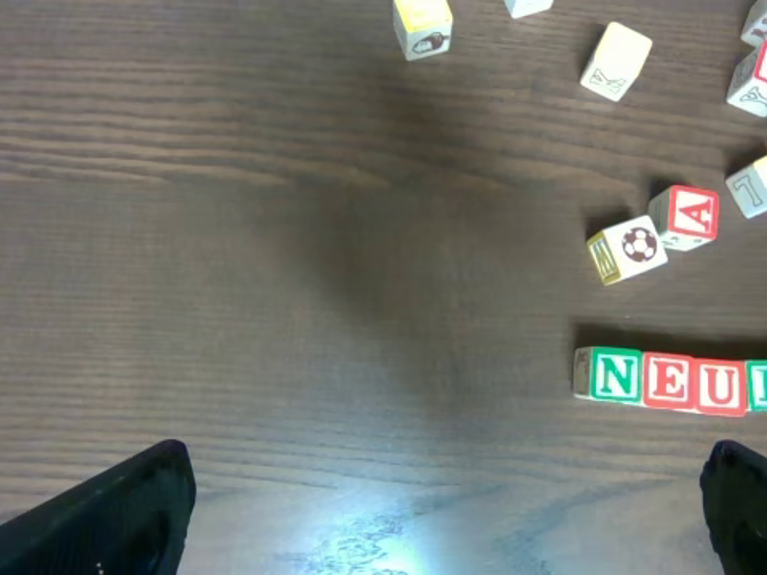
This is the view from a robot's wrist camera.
Is the red-faced cube seen at x=686, y=206 inside 35 centimetres of the manipulator's finger tips? -> yes
